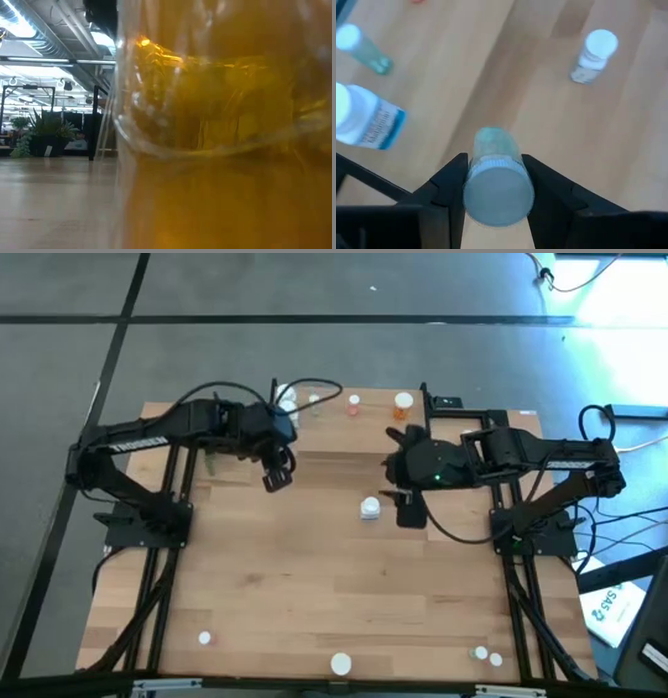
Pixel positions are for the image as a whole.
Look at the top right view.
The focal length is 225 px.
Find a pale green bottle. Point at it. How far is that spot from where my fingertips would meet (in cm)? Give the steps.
Where the fingertips would meet: at (496, 165), depth ≈ 11.0 cm
Pale green bottle: at (493, 172), depth ≈ 7.7 cm
Ahead = object depth - fingertip depth = 7.7 - 11.0 = -3.3 cm
Right of the fingertips ≈ -0.4 cm
Down from the fingertips ≈ -0.3 cm
Straight-line distance = √(ahead² + right² + down²) = √((-3.3)² + (-0.4)² + (-0.3)²) = 3.3 cm
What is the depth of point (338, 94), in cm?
17.0
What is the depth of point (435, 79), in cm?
25.1
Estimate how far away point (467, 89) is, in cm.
24.3
